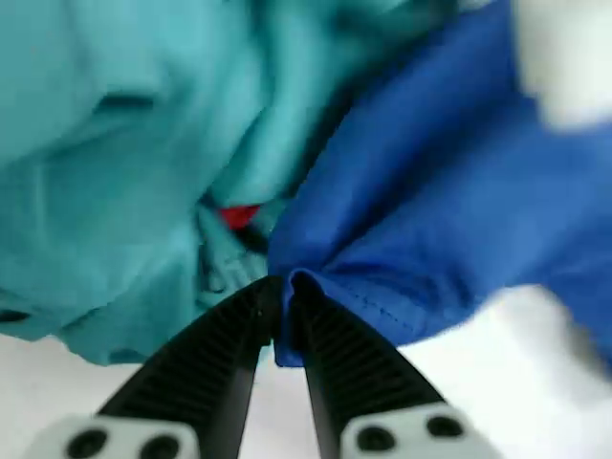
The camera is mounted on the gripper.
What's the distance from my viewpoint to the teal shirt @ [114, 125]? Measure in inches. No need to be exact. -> 5in
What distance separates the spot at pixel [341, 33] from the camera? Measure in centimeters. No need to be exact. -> 13cm
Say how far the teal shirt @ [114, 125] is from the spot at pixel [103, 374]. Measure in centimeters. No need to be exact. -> 15cm
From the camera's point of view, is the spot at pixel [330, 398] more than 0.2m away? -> no
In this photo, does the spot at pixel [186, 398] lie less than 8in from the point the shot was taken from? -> yes
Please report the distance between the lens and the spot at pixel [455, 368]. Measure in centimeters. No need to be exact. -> 22cm
